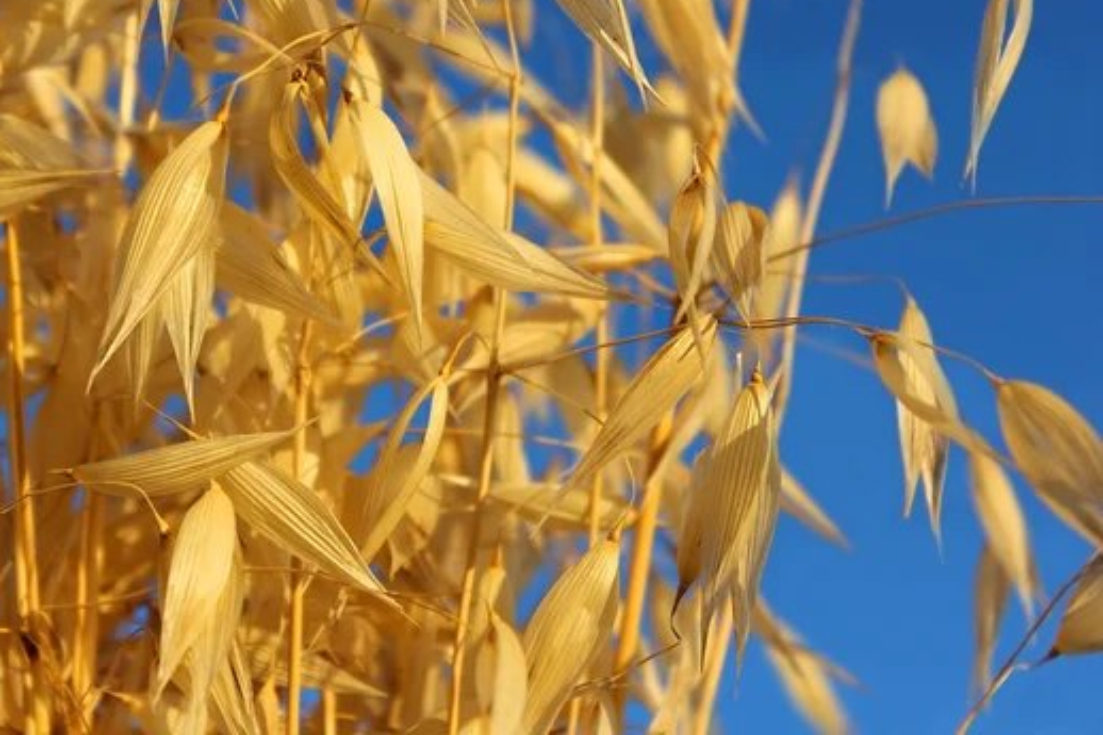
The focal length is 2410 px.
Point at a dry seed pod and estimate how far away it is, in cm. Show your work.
Position in the image: (733, 510)
Endpoints: (701, 644), (754, 373)
Apparent size = sqrt((754 - 701)^2 + (644 - 373)^2) = 276 px
Real size ≈ 2.4 cm
Depth = focal length * real size / apparent size = 2410 * 2.4 / 276 = 21.0 cm
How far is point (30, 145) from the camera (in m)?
0.239
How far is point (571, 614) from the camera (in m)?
0.219
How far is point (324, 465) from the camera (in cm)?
25.3
